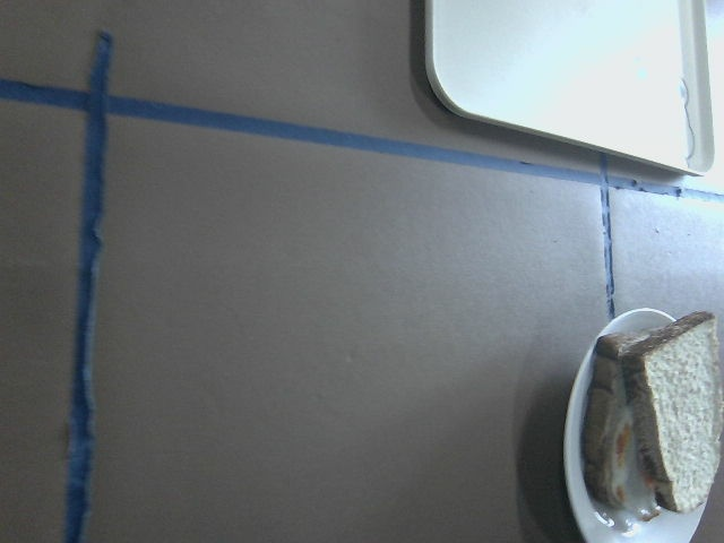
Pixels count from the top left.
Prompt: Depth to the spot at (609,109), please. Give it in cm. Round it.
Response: 47 cm

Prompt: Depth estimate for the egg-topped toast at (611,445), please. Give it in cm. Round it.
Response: 36 cm

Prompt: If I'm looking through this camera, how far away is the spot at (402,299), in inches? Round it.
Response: 13 in

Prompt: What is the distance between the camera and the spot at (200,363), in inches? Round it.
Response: 10 in

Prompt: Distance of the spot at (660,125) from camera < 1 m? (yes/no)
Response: yes

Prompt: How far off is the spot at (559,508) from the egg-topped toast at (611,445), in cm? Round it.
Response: 7 cm

